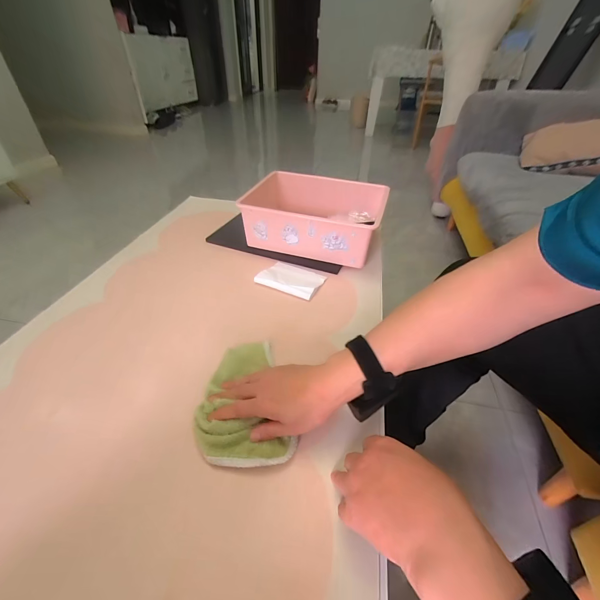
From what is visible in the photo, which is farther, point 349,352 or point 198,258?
point 198,258

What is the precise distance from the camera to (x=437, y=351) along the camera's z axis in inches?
12.07

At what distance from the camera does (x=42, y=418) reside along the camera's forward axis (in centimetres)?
38.5

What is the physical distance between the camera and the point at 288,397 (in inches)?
13.43

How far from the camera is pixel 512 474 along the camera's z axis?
675mm

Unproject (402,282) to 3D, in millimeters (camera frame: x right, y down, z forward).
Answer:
(444, -75, 1294)

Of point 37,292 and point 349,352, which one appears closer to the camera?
point 349,352

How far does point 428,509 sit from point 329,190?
2.354ft

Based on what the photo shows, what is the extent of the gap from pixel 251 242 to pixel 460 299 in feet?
1.681

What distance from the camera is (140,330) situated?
510mm

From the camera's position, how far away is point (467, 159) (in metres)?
1.218

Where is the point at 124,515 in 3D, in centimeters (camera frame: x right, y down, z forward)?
(-18.2, 22.3, 31.1)

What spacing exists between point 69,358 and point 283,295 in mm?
355

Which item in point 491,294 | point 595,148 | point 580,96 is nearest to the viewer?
point 491,294

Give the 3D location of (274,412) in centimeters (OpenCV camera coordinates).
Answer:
(-3.0, 13.0, 34.6)

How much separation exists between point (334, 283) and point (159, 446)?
0.411 metres

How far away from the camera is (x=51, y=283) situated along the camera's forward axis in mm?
1249

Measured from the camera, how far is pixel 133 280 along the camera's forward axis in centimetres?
60.8

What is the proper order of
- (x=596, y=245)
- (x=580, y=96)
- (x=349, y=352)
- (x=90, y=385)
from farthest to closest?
1. (x=580, y=96)
2. (x=90, y=385)
3. (x=349, y=352)
4. (x=596, y=245)

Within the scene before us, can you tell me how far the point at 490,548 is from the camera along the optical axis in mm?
173

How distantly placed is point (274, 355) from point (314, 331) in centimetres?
8.2

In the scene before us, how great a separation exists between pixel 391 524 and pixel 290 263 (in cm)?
52.8

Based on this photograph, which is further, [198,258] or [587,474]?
[198,258]
